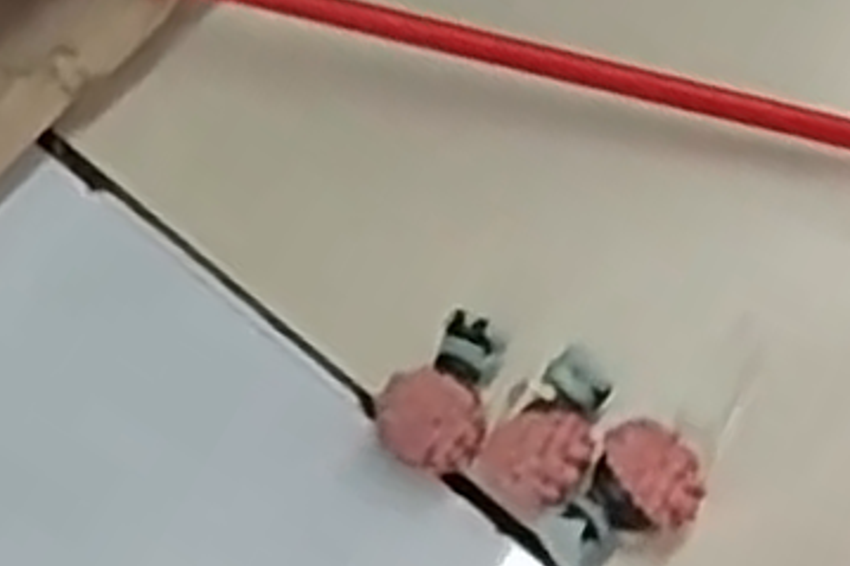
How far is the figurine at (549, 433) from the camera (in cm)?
28.9
